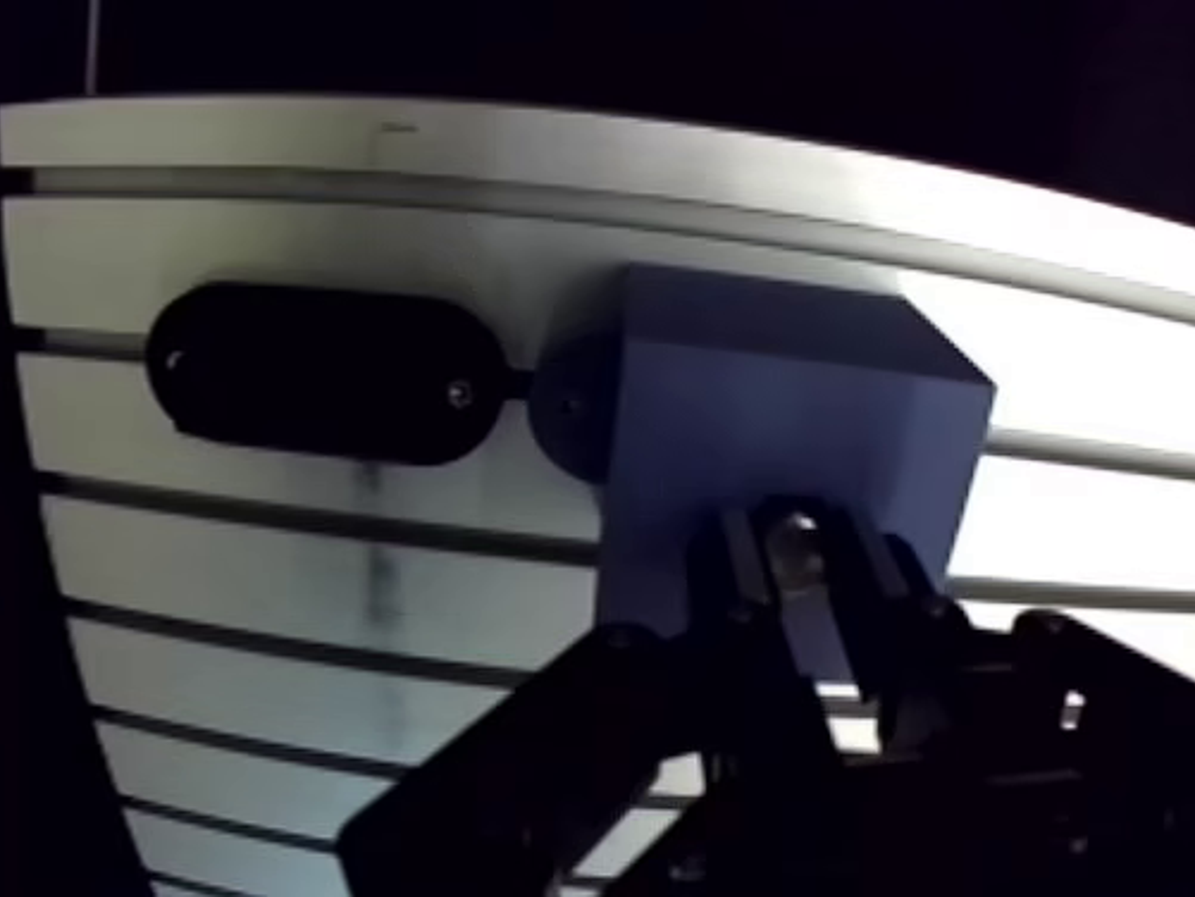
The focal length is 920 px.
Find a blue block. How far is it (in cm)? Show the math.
Position in the image: (797, 394)
Edges: (610, 446), (972, 475)
Size in the image = sqrt((972 - 610)^2 + (475 - 446)^2) = 363 px
True size ≈ 7.4 cm
Distance = focal length * true size / size in the image = 920 * 7.4 / 363 = 18.8 cm
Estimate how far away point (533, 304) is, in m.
0.238
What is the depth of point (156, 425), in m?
0.251
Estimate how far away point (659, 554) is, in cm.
18.4
